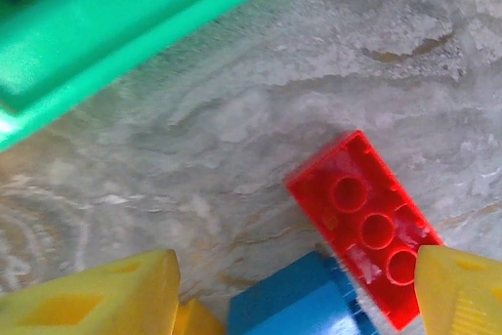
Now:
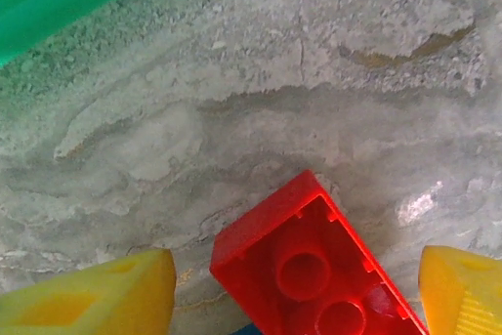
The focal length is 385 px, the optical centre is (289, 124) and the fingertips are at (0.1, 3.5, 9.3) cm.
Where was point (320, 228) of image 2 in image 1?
[360, 159]
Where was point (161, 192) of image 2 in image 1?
[241, 151]
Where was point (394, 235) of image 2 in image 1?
[409, 184]
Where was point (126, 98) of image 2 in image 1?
[218, 83]
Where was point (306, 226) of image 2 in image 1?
[350, 157]
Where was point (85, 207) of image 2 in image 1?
[187, 162]
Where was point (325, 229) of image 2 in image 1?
[363, 160]
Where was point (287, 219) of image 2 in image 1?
[338, 150]
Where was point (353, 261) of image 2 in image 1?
[384, 186]
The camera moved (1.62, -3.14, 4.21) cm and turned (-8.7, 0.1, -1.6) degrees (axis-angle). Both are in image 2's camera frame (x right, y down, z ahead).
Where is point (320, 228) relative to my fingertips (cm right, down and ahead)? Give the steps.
Match in image 1: (360, 159)
Lens distortion: small
Without the rotation = (360, 159) rotated by (8.7, -0.1, 1.6) degrees = (359, 102)
Shift in y = 102 - 228 = -126 px
Pixels from centre = 102 - 124 = -22 px
Depth = (focal length × move down - pixels from centre × move ahead) / shift = (385 × (-3.14) - (-22) × 4.21) / (-126) = (-1208.9 - (-92.62)) / (-126) = -1116.28 / (-126) = 8.9 cm
Right of the camera = (x - centre x) × depth / focal length = (320 - 289) × 8.9 / 385 = 0.7 cm
Down from the camera = (y - centre y) × depth / focal length = (228 - 124) × 8.9 / 385 = 2.4 cm
From the fingertips = (right, down, depth) - fingertips = (0.7, 2.4, 8.9) - (0.1, 3.5, 9.3) = (0.6, -1.1, -0.4) cm
Between the fingers? maybe
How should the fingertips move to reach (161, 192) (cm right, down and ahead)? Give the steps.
Match in image 1: (241, 151)
Lens distortion: small
Without the rotation = (241, 151) rotated by (8.7, -0.1, 1.6) degrees = (240, 91)
Shift in y = 91 - 192 = -101 px
Pixels from centre = 91 - 124 = -33 px
Depth = (focal length × move down - pixels from centre × move ahead) / shift = (385 × (-3.14) - (-33) × 4.21) / (-101) = (-1208.9 - (-138.93)) / (-101) = -1069.97 / (-101) = 10.6 cm
Right of the camera = (x - centre x) × depth / focal length = (161 - 289) × 10.6 / 385 = -3.5 cm
Down from the camera = (y - centre y) × depth / focal length = (192 - 124) × 10.6 / 385 = 1.9 cm
From the fingertips = (right, down, depth) - fingertips = (-3.5, 1.9, 10.6) - (0.1, 3.5, 9.3) = (-3.6, -1.6, 1.3) cm
Between the fingers? no
